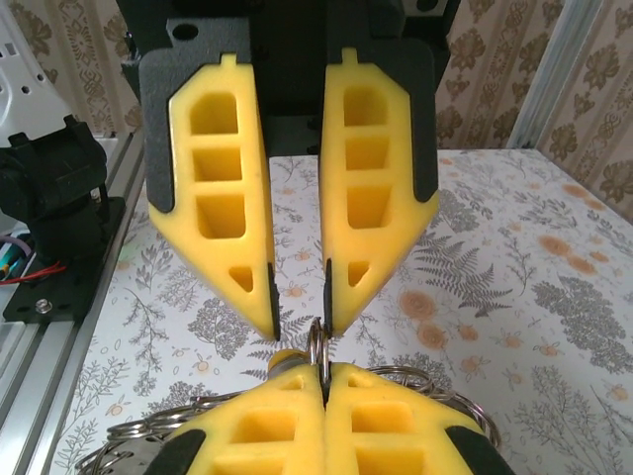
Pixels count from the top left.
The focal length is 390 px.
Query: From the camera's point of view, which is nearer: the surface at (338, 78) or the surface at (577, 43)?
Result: the surface at (338, 78)
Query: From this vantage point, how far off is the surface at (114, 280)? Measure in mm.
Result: 409 millimeters
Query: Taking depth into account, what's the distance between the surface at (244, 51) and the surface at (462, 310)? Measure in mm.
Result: 383 millimeters
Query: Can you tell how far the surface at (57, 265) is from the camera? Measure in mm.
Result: 399 millimeters
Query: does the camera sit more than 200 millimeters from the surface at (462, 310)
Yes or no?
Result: yes
